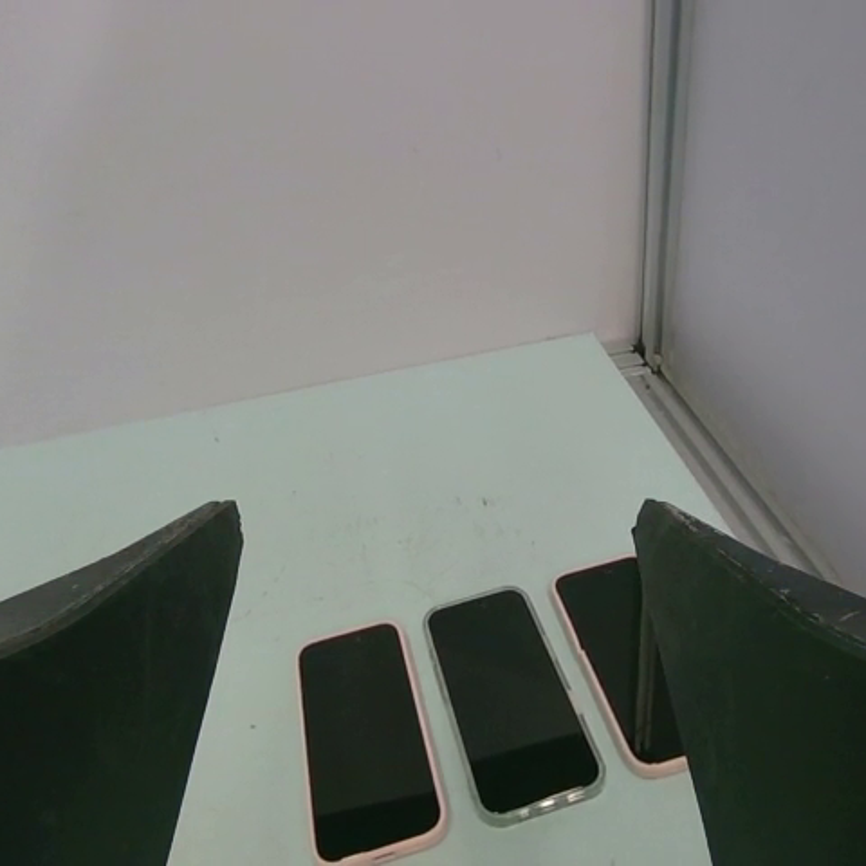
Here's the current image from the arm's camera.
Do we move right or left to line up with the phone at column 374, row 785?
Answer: Left!
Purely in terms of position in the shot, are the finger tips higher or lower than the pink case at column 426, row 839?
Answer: The finger tips are higher in the shot.
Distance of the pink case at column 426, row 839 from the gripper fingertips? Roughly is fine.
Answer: That's about 12 inches.
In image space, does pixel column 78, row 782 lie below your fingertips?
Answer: Yes.
